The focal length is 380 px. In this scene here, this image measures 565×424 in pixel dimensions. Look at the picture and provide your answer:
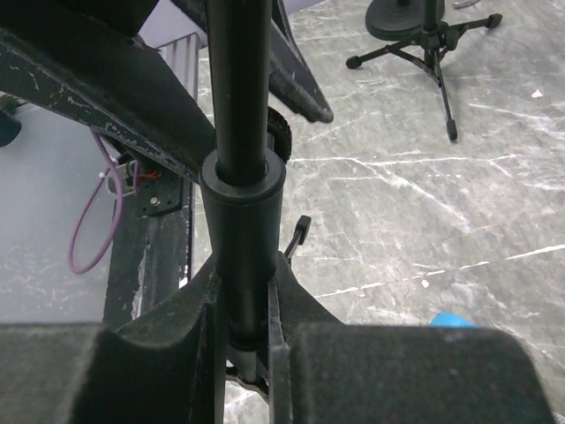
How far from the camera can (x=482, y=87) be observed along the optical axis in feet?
1.538

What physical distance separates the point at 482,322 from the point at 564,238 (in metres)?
0.112

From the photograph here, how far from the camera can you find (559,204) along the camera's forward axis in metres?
0.378

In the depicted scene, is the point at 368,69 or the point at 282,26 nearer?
the point at 282,26

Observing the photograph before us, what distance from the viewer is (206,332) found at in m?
0.077

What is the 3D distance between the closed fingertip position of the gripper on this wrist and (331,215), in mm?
308

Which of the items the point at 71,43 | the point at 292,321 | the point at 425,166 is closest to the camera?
the point at 292,321

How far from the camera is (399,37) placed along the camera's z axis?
54.7 cm

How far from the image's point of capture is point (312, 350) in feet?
0.110

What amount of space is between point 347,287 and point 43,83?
0.348m

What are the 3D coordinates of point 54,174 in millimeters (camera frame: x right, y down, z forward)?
(-402, -66, 652)

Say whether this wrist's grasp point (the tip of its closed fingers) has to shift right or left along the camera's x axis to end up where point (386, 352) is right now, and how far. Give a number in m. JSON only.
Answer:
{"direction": "right", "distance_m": 0.021}

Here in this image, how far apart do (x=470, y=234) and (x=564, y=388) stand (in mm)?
145

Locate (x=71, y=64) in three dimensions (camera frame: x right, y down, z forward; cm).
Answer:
(-5.4, -3.8, 9.5)

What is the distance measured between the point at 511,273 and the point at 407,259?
0.092 metres

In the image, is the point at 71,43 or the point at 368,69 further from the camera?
the point at 368,69

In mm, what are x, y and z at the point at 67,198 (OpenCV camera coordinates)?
(-352, -22, 608)

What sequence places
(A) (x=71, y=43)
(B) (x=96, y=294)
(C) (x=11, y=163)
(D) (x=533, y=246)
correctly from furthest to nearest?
(C) (x=11, y=163), (B) (x=96, y=294), (D) (x=533, y=246), (A) (x=71, y=43)

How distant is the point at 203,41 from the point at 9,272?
52.6cm

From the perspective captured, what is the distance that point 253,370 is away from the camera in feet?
0.434

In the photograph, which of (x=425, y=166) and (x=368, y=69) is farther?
(x=368, y=69)

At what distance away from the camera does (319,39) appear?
60.7 cm

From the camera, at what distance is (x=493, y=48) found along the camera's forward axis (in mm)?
494

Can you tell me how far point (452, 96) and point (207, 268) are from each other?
457mm

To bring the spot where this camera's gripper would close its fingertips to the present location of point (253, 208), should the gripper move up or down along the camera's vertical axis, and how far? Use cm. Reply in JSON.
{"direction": "up", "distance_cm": 1.9}

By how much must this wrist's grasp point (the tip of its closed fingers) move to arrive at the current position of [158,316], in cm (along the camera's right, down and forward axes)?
(-1.4, 0.5, -6.8)

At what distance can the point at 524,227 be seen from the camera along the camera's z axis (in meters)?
0.377
